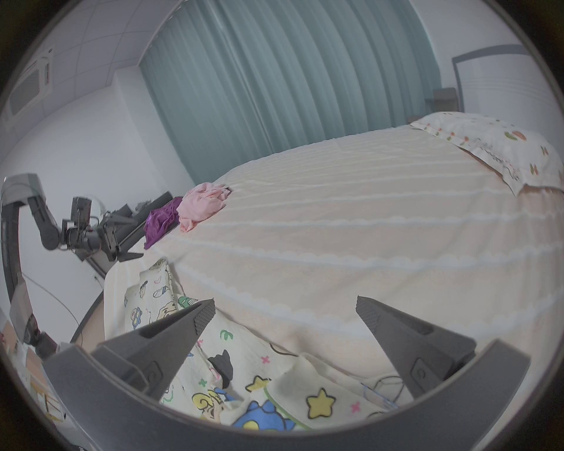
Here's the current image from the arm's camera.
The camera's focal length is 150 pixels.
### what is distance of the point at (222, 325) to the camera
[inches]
5.6

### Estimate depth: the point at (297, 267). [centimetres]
19.6

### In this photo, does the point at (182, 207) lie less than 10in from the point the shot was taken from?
No

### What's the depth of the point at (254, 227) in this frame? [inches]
12.6

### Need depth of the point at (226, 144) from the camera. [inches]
65.3

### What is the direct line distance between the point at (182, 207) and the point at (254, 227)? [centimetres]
37.7

